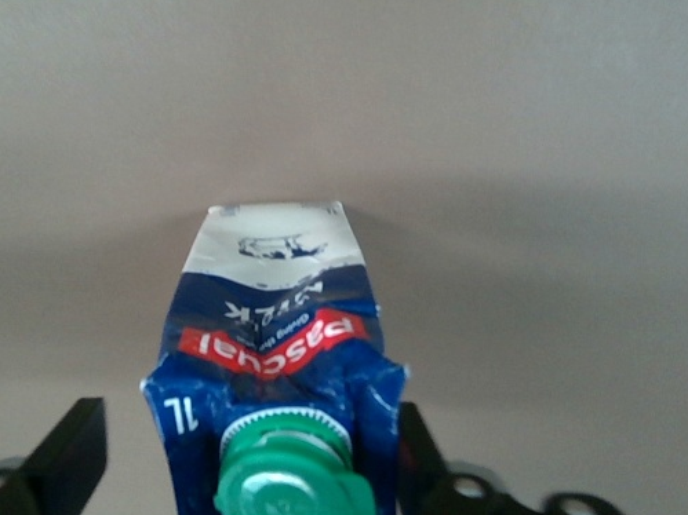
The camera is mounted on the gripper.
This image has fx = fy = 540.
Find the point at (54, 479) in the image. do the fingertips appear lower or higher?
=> higher
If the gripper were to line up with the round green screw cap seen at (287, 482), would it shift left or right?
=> right
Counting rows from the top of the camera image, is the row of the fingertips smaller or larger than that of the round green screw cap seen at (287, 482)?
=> smaller
